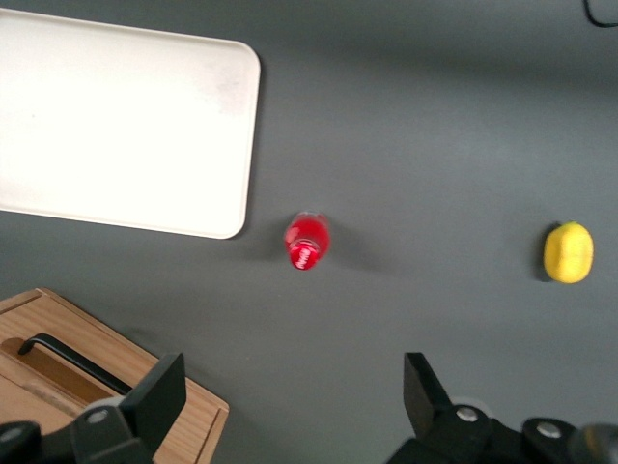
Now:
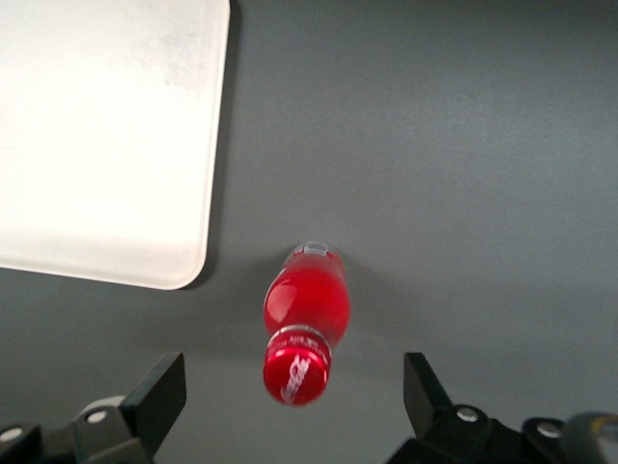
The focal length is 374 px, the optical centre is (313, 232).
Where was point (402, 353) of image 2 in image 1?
[364, 278]
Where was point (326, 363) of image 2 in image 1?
[317, 254]
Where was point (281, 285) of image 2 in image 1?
[291, 228]
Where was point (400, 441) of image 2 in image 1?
[364, 334]
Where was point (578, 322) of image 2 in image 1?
[473, 259]
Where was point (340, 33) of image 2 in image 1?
[326, 82]
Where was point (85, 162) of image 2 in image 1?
[169, 161]
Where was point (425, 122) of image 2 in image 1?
[377, 136]
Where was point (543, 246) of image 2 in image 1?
[450, 212]
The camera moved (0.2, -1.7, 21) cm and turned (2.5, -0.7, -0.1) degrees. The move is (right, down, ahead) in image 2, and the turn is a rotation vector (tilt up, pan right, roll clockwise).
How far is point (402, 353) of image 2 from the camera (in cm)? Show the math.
In image 1: (364, 278)
Lens distortion: small
Corrected for the turn = (364, 278) rotated by (-2.5, 0.7, 0.1) degrees = (369, 295)
Disparity in y = 295 - 353 = -58 px
Pixels from centre = 295 - 232 = 63 px
Depth = (focal length * move down - pixels from centre * move ahead) / disparity = (374 * (-1.7) - 63 * 21) / (-58) = (-635.8 - 1323) / (-58) = -1958.8 / (-58) = 33.8 cm
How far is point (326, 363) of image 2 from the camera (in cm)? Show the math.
In image 1: (317, 254)
Lens distortion: small
Corrected for the turn = (317, 254) rotated by (-2.5, 0.7, 0.1) degrees = (322, 270)
Disparity in y = 270 - 363 = -93 px
Pixels from centre = 270 - 232 = 38 px
Depth = (focal length * move down - pixels from centre * move ahead) / disparity = (374 * (-1.7) - 38 * 21) / (-93) = (-635.8 - 798) / (-93) = -1433.8 / (-93) = 15.4 cm
